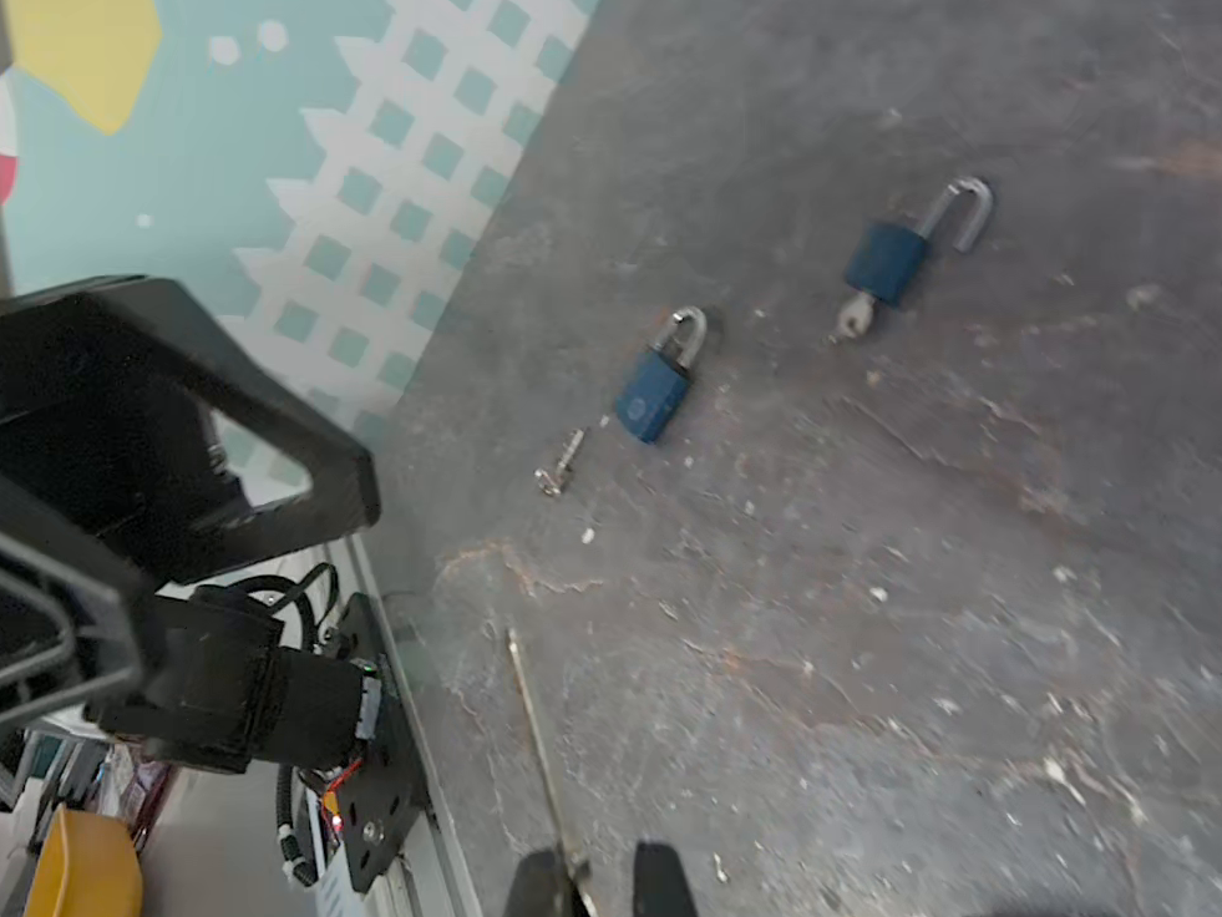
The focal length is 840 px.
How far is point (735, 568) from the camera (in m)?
0.329
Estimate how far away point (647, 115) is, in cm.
52.7
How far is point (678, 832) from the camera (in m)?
0.305
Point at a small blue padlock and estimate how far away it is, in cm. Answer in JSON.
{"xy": [660, 384], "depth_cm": 39.2}
